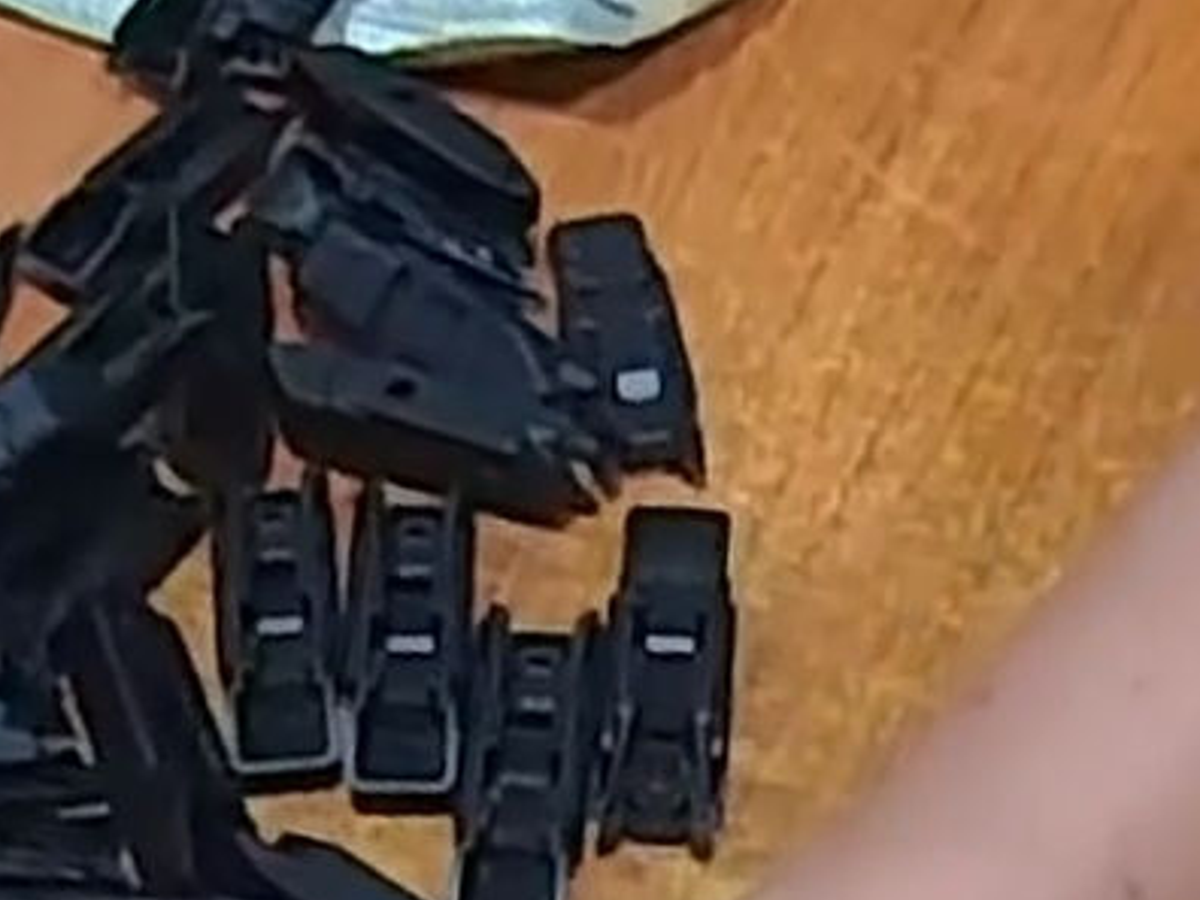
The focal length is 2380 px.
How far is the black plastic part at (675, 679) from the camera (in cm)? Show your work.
Opposite edges: (673, 506), (664, 848)
True size ≈ 6.1 cm
Size in pixels = √((673 - 664)² + (848 - 506)²) = 342 px
Depth = focal length · true size / size in pixels = 2380 · 6.1 / 342 = 42.5 cm
